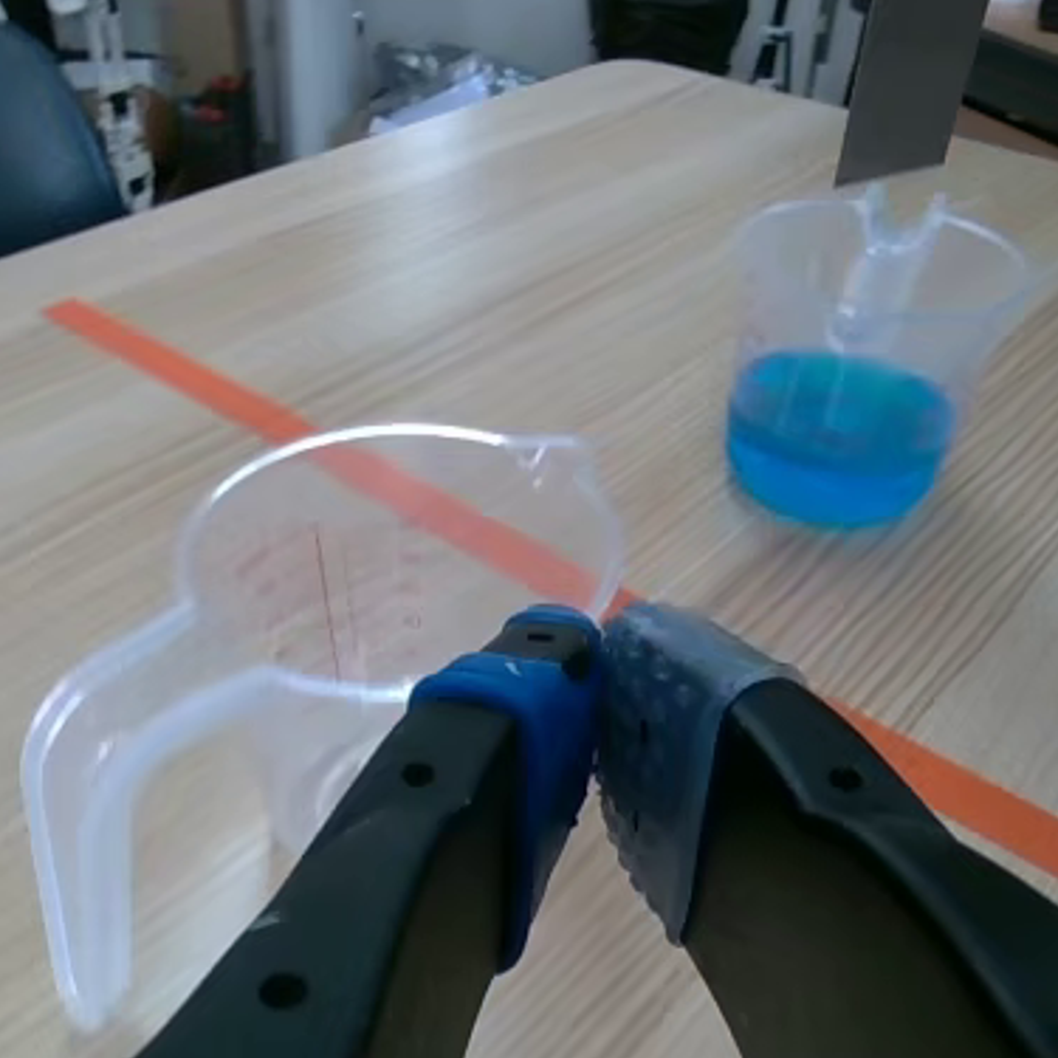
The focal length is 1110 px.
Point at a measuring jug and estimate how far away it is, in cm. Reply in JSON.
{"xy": [359, 554], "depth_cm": 27.1}
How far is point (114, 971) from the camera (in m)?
0.240
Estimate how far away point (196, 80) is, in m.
2.258
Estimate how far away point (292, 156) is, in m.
2.295
